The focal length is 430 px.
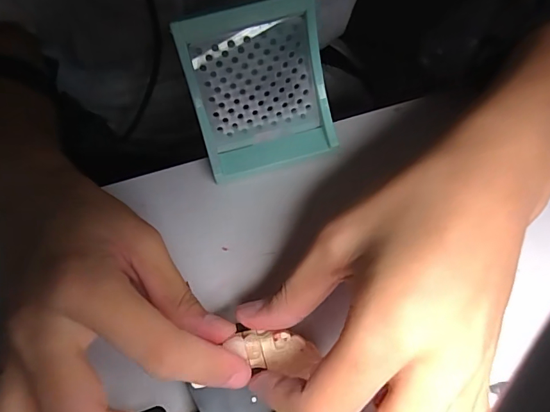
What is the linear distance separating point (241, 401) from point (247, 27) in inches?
7.54

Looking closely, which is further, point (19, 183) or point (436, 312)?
point (19, 183)

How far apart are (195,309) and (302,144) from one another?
11.8 cm

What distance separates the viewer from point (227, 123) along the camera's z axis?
0.249 meters

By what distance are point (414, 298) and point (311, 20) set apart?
0.156m

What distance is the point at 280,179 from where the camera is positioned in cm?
25.6

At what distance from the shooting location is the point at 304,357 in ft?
0.656

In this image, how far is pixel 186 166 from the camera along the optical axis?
25.9cm

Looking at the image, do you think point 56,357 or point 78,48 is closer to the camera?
point 56,357

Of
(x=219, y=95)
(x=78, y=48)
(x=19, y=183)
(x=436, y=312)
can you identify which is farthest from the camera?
(x=78, y=48)

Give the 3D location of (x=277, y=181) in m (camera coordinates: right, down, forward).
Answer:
(0.002, -0.015, 0.256)

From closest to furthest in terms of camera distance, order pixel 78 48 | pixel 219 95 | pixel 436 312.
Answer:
pixel 436 312, pixel 219 95, pixel 78 48

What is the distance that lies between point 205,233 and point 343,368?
0.126 metres

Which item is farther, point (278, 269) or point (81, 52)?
point (81, 52)

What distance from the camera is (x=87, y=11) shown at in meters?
0.380

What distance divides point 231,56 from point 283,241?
4.24 inches

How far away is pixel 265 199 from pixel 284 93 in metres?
0.063

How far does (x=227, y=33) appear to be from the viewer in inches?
8.85

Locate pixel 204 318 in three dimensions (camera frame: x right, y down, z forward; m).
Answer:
(-0.034, 0.053, 0.203)

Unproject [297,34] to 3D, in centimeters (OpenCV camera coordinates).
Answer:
(1.3, -9.5, 23.4)

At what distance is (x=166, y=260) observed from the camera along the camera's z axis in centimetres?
20.7

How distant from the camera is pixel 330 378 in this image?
0.149 metres

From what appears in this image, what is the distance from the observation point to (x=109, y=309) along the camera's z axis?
15.9 centimetres
